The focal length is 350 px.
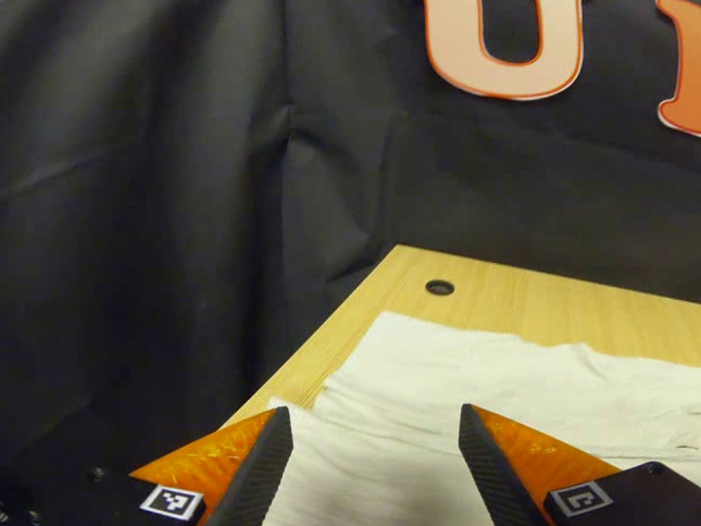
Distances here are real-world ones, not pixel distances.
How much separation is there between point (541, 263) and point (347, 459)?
0.579m

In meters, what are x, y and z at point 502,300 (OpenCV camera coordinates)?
(0.280, 0.079, 0.595)

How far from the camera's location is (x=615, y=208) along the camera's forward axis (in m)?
0.496

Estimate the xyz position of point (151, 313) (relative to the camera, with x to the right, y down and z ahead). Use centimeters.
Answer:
(-39.5, 11.2, 60.2)

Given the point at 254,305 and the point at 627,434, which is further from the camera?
the point at 254,305

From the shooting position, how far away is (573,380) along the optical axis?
0.393m

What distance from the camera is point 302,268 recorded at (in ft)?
2.506

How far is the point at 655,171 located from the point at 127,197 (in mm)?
914

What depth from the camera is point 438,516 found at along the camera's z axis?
0.258 metres

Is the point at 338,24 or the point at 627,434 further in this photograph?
the point at 338,24

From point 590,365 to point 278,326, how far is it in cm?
71.3

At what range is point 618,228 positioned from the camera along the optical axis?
1.691ft

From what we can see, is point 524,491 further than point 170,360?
No

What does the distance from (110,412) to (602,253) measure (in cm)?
105.4

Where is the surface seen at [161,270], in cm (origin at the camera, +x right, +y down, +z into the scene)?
(-36.6, 1.5, 60.3)

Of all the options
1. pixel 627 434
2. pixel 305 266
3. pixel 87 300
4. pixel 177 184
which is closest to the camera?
pixel 627 434

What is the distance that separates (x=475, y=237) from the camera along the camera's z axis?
2.313ft

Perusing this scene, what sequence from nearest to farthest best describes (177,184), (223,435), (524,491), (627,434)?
(524,491) → (223,435) → (627,434) → (177,184)

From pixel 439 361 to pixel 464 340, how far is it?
0.058 meters

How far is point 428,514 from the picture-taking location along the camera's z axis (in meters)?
0.261

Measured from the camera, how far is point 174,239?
1.999 ft

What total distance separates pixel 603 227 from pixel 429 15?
0.548 metres

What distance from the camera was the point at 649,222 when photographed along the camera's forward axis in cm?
46.7
